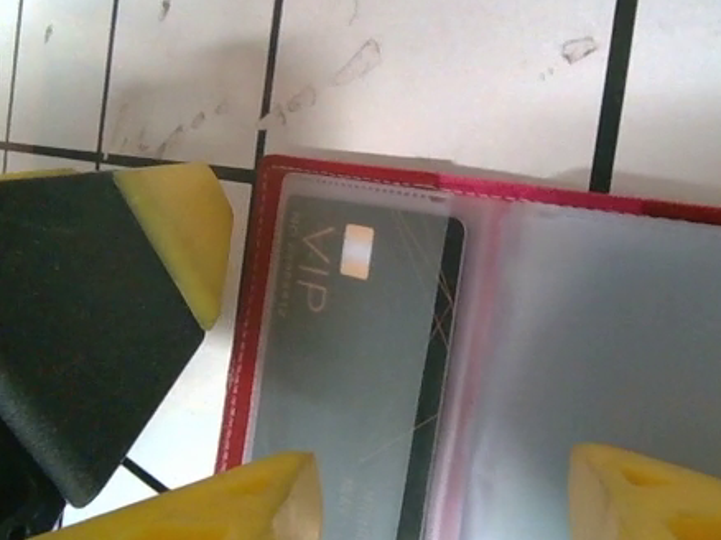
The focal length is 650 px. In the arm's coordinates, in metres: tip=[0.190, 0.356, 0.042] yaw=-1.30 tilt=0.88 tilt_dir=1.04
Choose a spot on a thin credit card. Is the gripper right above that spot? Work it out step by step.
Thin credit card: pixel (364, 287)
Going straight down, the gripper lands at: (542, 453)
Gap right in the image ≈ -0.038 m
Gap up in the image ≈ 0.031 m
Image right, in the arm's axes = (cos(yaw), sin(yaw)) = (cos(-1.30), sin(-1.30)) = (0.267, -0.964)
Image up, in the arm's axes = (-sin(yaw), cos(yaw)) = (0.964, 0.267)
Move = gap right * image right + gap up * image up = -0.038 * (0.267, -0.964) + 0.031 * (0.964, 0.267) = (0.020, 0.045) m
Goal = tip + move = (0.190, 0.356) + (0.020, 0.045) = (0.210, 0.401) m
Distance to move = sqrt(0.020^2 + 0.045^2) = 0.049 m
Lined up (within 0.02 m)? 0.049 >= 0.02, so no
